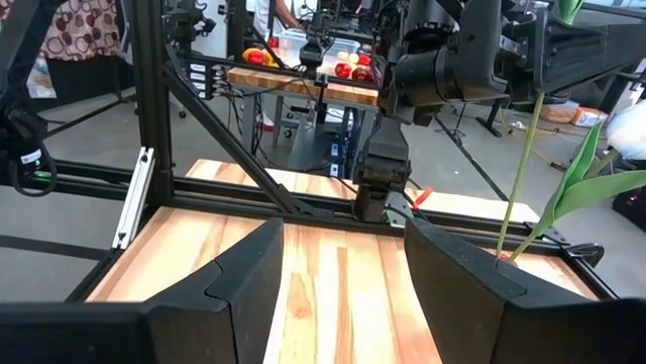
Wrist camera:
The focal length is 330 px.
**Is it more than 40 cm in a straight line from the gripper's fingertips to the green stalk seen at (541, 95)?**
nope

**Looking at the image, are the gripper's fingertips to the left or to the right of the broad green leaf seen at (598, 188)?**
left

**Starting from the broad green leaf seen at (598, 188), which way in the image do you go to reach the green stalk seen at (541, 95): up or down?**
up

